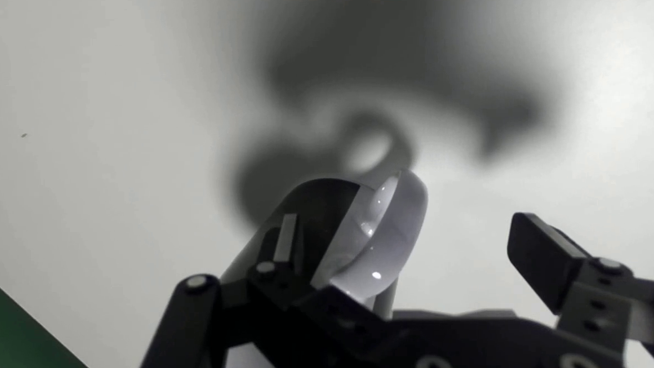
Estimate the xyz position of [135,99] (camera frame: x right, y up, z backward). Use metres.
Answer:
(-0.126, 0.056, -0.251)

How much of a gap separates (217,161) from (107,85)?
8.7 cm

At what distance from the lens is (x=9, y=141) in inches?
12.38

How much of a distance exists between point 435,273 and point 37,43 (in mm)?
303

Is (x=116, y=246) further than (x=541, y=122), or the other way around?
(x=116, y=246)

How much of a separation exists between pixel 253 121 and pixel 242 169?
1.46 inches

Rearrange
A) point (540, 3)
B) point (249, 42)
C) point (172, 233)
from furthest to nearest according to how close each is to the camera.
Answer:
point (172, 233) > point (249, 42) > point (540, 3)

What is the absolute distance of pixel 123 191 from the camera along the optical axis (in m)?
0.30

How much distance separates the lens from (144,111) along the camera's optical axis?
0.834ft

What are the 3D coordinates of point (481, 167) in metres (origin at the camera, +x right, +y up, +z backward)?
(0.082, 0.009, -0.200)

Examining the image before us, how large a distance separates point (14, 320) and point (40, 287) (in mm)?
178

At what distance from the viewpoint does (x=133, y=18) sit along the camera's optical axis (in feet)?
0.73

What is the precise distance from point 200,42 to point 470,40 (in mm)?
145

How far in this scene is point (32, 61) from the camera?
0.864ft

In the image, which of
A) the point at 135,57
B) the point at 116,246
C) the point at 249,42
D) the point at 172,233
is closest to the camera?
the point at 249,42

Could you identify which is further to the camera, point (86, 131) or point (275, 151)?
point (86, 131)

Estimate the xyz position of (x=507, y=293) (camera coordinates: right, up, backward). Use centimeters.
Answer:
(11.3, -6.8, -23.5)

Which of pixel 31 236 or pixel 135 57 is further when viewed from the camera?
pixel 31 236

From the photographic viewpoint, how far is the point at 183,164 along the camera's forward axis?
267mm

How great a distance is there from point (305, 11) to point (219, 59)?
0.197 feet

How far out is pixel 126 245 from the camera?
0.34m

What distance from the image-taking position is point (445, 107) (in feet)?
0.62

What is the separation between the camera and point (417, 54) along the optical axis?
0.598 feet
